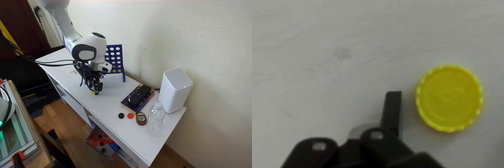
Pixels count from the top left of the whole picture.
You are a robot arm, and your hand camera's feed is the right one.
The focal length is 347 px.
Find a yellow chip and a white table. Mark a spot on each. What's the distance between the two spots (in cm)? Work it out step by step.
Yellow chip: at (448, 98), depth ≈ 16.4 cm
White table: at (252, 34), depth ≈ 16.3 cm
Difference across the image ≈ 9.7 cm
Depth difference = 16.4 − 16.3 = 0.1 cm
Total distance = √(difference across the image² + depth difference²) = √(9.7² + 0.1²) = 9.7 cm
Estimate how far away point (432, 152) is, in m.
0.168
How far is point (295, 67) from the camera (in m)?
0.164
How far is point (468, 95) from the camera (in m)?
0.164
